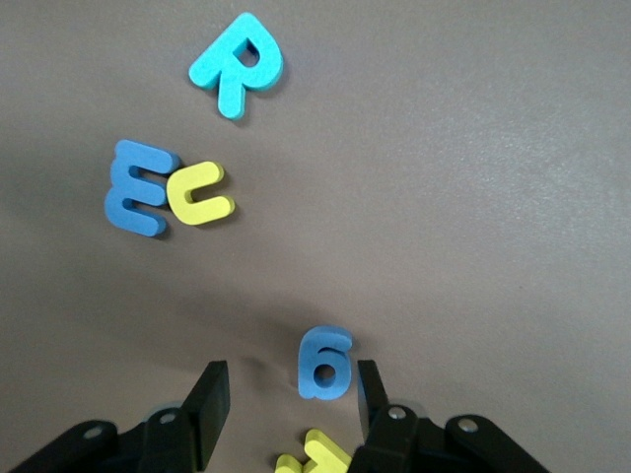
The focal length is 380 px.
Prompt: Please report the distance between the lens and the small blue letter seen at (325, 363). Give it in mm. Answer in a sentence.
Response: The distance from the camera to the small blue letter seen at (325, 363) is 167 mm.

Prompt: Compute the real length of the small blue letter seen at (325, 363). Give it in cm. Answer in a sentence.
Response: Measured end to end, the small blue letter seen at (325, 363) is approximately 3.4 cm.

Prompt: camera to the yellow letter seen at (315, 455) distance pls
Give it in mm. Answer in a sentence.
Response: The z-distance from the camera to the yellow letter seen at (315, 455) is 177 mm.

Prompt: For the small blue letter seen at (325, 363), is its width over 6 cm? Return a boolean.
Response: False

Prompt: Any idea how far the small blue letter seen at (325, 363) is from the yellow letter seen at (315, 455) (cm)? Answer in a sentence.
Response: The distance from the small blue letter seen at (325, 363) to the yellow letter seen at (315, 455) is 4.8 cm.

